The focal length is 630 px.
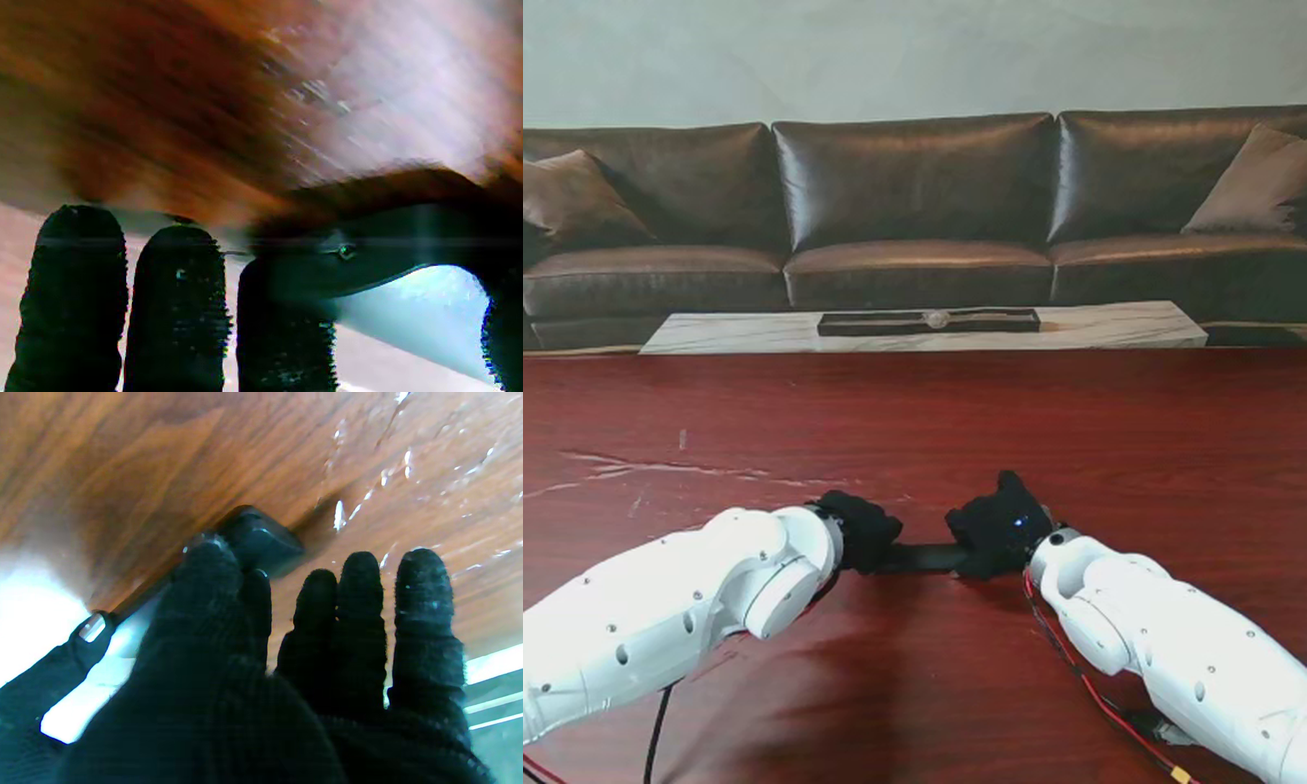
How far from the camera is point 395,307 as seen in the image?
108mm

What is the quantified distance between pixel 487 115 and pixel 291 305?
43 millimetres

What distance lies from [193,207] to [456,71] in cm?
4.7

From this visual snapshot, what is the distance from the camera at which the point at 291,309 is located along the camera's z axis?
0.353 feet

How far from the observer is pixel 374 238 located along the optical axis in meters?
0.10

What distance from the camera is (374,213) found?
0.10m

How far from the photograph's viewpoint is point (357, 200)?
10.2cm

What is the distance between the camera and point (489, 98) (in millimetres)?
80

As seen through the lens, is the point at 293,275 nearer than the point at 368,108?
No

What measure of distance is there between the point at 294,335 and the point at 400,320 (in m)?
0.02

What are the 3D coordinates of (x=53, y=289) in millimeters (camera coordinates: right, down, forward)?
(-32, 14, 91)

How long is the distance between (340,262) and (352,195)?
1.1 cm

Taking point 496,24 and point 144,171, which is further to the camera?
point 144,171

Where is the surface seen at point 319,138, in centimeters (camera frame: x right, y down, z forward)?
(0.7, -0.8, 9.0)

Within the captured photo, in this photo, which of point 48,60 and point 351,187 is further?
point 351,187

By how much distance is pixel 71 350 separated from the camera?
0.289ft

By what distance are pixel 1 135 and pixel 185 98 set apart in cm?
3.3

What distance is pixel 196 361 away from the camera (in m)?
0.09

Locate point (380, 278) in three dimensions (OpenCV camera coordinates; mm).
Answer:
(18, 13, 103)

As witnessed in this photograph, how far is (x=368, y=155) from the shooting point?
93 mm
